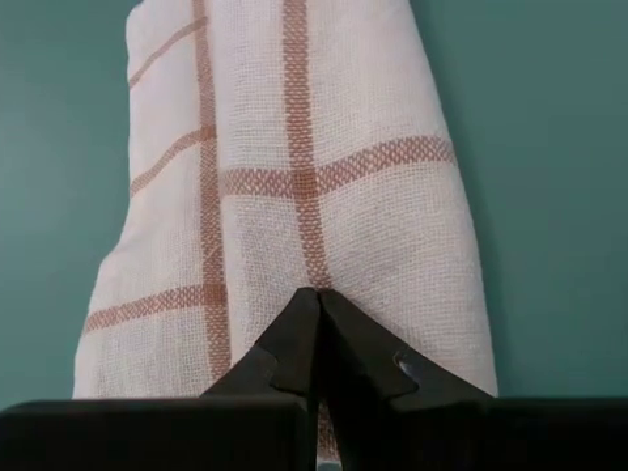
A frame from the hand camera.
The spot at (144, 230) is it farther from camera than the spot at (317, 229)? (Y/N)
Y

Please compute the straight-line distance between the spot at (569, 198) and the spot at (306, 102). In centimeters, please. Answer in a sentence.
The actual distance between the spot at (569, 198) and the spot at (306, 102) is close to 6.9 cm.

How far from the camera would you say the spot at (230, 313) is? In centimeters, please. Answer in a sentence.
Along the camera's viewing axis, the spot at (230, 313) is 11.0 cm out.

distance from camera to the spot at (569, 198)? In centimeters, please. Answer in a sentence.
The spot at (569, 198) lies at roughly 10.5 cm from the camera.

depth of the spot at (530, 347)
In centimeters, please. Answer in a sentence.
The distance from the camera to the spot at (530, 347) is 10.2 cm.

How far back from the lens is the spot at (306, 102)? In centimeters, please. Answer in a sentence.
The spot at (306, 102) has a depth from the camera of 11.6 cm.

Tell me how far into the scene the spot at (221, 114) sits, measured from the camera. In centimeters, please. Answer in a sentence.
The distance from the camera to the spot at (221, 114) comes out to 12.3 cm.

